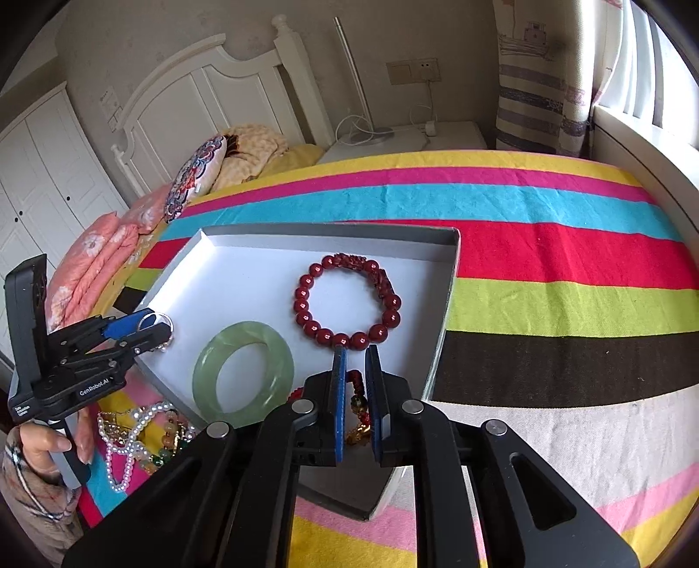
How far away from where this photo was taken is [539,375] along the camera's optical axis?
4.67 inches

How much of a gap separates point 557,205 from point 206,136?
4.433 feet

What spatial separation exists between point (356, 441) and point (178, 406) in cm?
11.7

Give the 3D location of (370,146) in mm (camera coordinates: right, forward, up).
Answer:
(58, 755, 445)

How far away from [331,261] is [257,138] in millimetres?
933

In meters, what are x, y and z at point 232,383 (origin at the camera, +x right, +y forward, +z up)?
(-0.085, 0.170, -0.067)

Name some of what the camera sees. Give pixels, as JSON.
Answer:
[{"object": "red cord bracelet", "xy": [356, 406]}]

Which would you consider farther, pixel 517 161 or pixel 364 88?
pixel 364 88

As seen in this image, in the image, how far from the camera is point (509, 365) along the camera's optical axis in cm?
12.9

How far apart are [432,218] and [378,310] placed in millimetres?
107

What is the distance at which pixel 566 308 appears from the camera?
0.14 m

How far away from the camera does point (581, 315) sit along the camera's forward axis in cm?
12.8

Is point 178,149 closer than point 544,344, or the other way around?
point 544,344

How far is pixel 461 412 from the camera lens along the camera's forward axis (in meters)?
0.12

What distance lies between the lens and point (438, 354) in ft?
0.39

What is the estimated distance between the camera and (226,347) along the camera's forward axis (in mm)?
180

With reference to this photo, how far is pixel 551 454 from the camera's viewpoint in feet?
0.29

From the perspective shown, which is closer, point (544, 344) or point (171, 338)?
point (544, 344)
